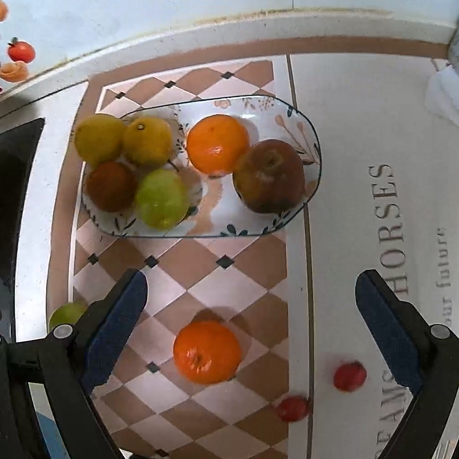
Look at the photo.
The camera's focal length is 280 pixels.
### If this photo were flipped vertically, which side would the dark reddish-brown fruit at (111, 186) be on, left or right?
Options: right | left
left

### If the red-brown apple is towed to the right on screen, is it being pulled toward the dark reddish-brown fruit at (111, 186)?
Options: no | yes
no

### Which way in the image would the green fruit at (161, 197) need to slide to cover the red-brown apple, left or right?
Options: right | left
right

